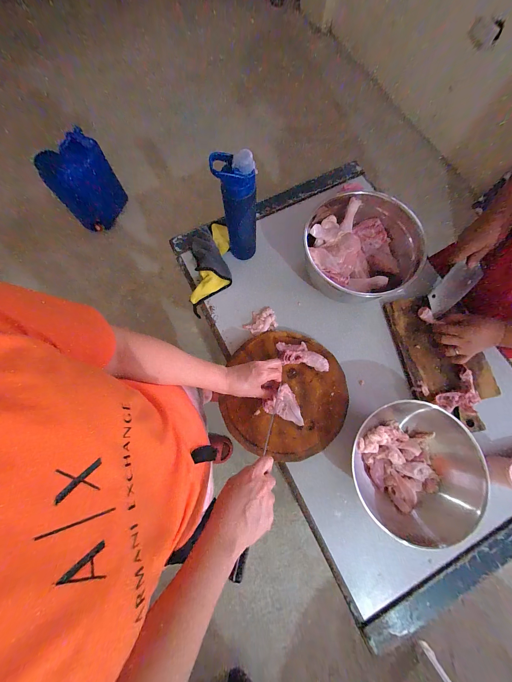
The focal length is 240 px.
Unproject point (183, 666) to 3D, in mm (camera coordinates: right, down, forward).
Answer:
(-79, 354, 262)

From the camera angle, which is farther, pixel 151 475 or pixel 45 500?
pixel 151 475

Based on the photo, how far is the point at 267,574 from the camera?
41.40 inches

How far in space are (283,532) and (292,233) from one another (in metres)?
1.23

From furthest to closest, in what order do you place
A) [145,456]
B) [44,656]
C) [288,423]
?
1. [288,423]
2. [145,456]
3. [44,656]

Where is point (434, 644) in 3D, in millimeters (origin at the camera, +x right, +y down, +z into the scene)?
(684, 1162, 920)

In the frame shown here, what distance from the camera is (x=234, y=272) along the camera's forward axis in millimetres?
638

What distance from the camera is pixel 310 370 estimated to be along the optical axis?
1.815 ft

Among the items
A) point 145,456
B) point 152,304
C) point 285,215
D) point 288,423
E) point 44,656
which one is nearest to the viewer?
point 44,656

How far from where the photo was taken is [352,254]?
0.53 metres

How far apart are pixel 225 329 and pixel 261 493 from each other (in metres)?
0.37

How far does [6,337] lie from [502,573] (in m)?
1.81

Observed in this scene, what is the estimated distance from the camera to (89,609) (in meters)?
0.16

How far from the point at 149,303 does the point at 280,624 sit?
1.60 metres

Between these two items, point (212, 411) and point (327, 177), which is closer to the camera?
point (327, 177)

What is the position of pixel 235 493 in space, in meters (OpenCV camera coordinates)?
(-0.031, 0.225, 0.354)

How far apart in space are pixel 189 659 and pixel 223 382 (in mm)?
336

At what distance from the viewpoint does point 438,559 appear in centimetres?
47.0

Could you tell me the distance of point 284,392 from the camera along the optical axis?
53.0cm

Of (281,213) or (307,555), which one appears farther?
(307,555)

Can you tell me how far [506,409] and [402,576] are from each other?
42.7 cm

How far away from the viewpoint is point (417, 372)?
21.76 inches

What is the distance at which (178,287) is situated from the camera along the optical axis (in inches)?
55.45
